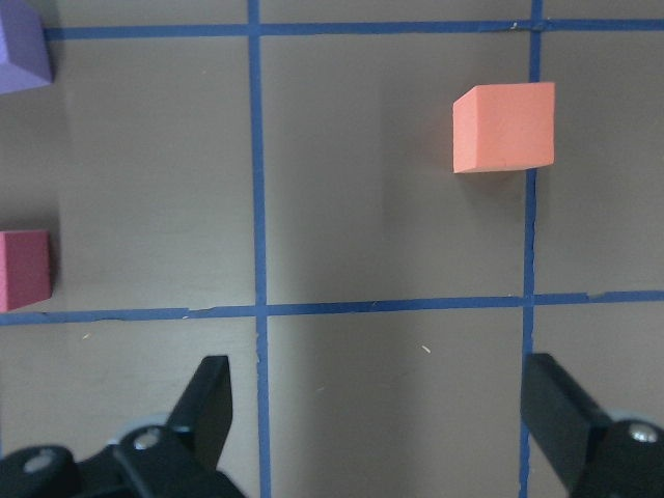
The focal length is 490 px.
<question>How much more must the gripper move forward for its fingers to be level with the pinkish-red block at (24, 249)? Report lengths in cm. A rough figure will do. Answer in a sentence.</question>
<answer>The forward distance from the fingertips along the approach axis to the pinkish-red block at (24, 249) is 22 cm.</answer>
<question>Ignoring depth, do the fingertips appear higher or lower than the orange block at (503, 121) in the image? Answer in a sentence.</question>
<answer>The fingertips are lower in the image.</answer>
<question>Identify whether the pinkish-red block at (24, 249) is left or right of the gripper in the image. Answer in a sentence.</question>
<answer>From the hand's current position, the pinkish-red block at (24, 249) is to the left.</answer>
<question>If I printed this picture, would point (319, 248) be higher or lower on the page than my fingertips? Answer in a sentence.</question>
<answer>Point (319, 248) is higher in the picture.</answer>
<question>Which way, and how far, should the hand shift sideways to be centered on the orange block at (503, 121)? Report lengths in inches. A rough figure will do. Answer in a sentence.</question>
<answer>Laterally, the orange block at (503, 121) lies away from the gripper tips by 4 in to the right.</answer>
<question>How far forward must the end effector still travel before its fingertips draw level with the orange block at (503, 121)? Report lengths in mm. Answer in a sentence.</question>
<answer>Depth-wise, along the approach, the orange block at (503, 121) lies in front of the fingers by 230 mm.</answer>
